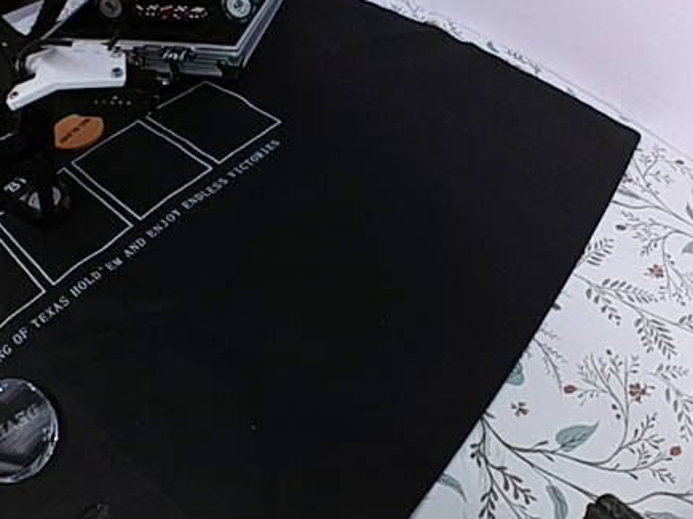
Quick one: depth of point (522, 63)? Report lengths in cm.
~54.5 cm
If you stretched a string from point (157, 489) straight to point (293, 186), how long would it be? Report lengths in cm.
~23.0 cm
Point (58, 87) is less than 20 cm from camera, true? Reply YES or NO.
NO
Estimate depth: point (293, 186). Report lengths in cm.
~39.3 cm
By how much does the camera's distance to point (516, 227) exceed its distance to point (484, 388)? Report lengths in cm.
~8.3 cm
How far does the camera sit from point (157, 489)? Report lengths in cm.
~25.0 cm
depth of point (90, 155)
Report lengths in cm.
~39.6 cm
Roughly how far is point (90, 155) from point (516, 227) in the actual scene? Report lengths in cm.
~33.6 cm
